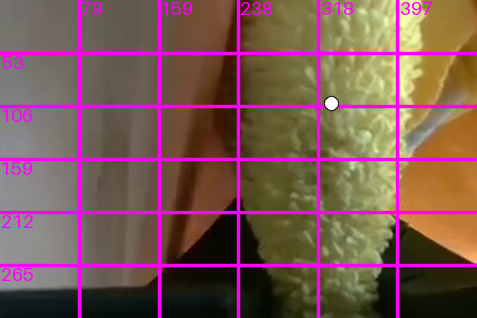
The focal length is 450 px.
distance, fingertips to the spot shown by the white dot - 1.9 in
